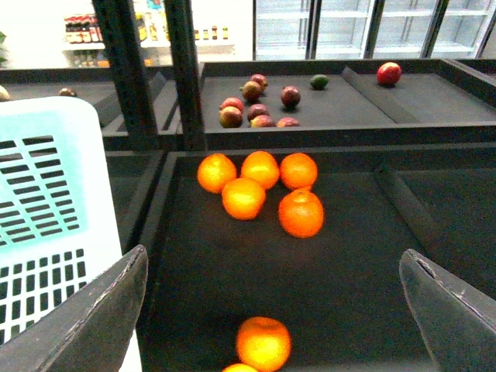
the basket at (59, 236) separation from fingertips: 37.5 centimetres
